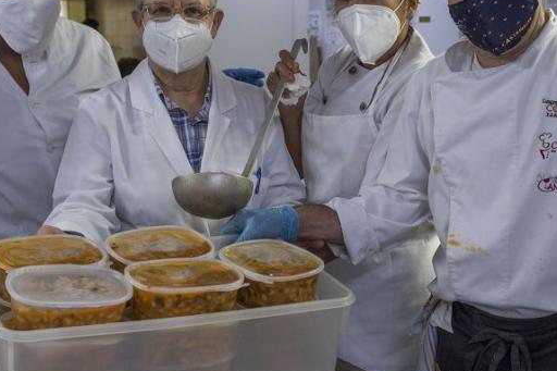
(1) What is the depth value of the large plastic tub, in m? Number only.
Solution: 1.53
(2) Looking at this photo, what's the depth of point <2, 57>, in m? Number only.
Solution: 2.34
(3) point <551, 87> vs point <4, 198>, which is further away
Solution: point <4, 198>
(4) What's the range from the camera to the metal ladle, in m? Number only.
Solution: 2.07
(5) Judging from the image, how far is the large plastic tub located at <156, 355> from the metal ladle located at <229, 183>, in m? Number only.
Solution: 0.60
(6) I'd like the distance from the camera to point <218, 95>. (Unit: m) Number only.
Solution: 2.29
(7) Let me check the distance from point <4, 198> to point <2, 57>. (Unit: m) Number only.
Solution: 0.32
